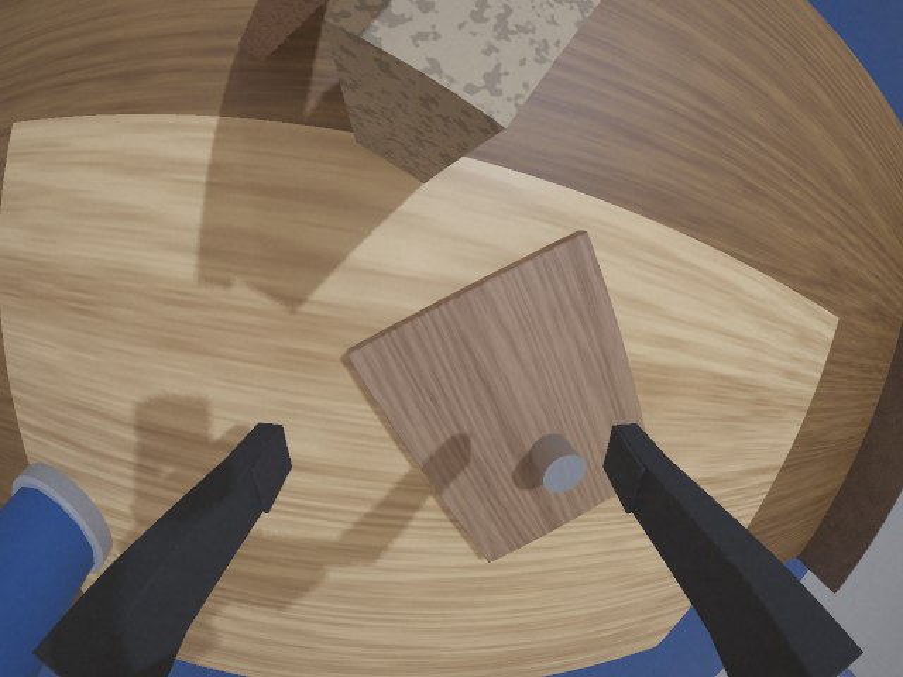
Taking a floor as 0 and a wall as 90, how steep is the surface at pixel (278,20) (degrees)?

90°.

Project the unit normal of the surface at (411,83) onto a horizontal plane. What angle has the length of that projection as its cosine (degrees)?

0°.

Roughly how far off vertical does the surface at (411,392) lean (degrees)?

90°.

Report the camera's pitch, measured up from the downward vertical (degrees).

20°.

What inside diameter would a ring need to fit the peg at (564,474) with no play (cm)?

2.4 cm.

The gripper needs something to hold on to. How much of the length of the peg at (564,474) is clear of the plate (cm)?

2.1 cm.

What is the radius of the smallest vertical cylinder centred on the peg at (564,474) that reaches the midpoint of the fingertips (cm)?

8.7 cm.

